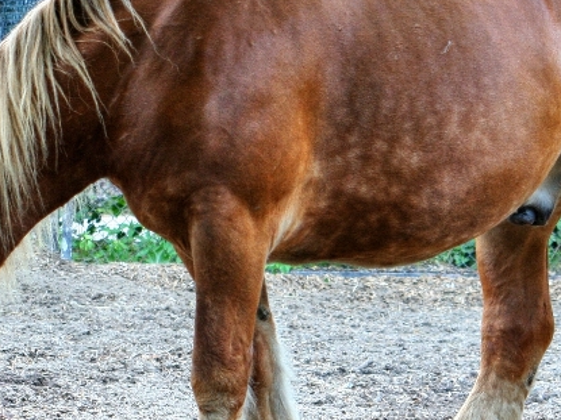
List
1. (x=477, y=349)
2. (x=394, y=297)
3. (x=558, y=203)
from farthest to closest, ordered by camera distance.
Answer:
1. (x=394, y=297)
2. (x=477, y=349)
3. (x=558, y=203)

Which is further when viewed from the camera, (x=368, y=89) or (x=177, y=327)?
(x=177, y=327)

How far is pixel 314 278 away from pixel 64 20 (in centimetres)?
1197

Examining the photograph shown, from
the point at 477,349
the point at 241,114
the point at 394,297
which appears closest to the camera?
the point at 241,114

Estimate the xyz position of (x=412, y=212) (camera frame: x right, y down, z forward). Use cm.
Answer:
(39, 1, 724)

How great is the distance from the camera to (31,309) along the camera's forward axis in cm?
1609

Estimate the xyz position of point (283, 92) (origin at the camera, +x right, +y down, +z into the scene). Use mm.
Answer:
(7, -320, 6684)

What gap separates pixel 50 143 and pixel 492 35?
4.81ft

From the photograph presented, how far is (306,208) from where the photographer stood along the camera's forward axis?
23.1 ft

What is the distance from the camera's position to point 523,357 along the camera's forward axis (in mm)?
8383

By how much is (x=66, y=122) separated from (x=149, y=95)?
0.94 feet

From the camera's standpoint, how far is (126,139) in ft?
22.2

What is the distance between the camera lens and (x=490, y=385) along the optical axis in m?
8.35

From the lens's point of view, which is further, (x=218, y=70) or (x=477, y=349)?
(x=477, y=349)

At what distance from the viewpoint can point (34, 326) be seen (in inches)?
598

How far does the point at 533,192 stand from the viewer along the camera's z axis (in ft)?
26.1

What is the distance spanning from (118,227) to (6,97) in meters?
12.5

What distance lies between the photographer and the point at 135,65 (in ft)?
22.1

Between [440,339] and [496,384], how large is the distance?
22.7 ft

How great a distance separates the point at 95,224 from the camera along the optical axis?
19280 millimetres

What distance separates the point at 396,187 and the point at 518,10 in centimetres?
87

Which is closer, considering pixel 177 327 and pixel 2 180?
pixel 2 180

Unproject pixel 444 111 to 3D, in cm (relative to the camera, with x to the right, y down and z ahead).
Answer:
(48, -29, 722)
